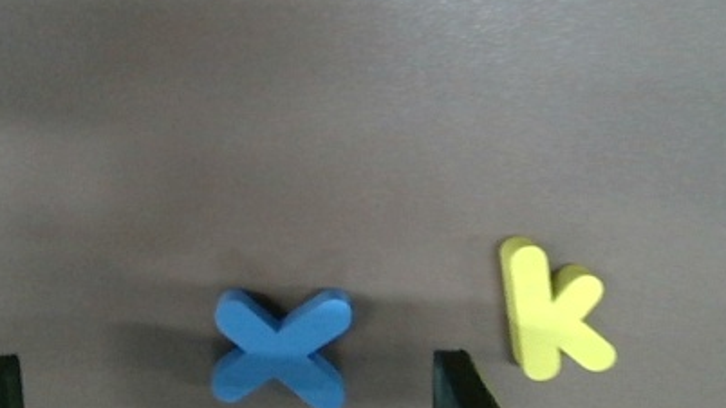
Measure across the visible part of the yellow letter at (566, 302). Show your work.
Physical span ≈ 2.1 cm
Opposite edges: (508, 312), (599, 297)
Span in the image = √((599 − 508)² + (312 − 297)²) = 92 px
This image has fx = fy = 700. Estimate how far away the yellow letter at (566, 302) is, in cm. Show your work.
Distance from the camera = focal length × physical span ÷ span in the image = 700 × 2.1 ÷ 92 = 16.0 cm
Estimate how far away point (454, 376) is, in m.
0.135
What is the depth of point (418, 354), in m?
0.168
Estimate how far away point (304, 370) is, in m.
0.162
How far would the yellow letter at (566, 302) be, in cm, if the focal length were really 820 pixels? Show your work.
Distance from the camera = focal length × physical span ÷ span in the image = 820 × 2.1 ÷ 92 = 18.7 cm
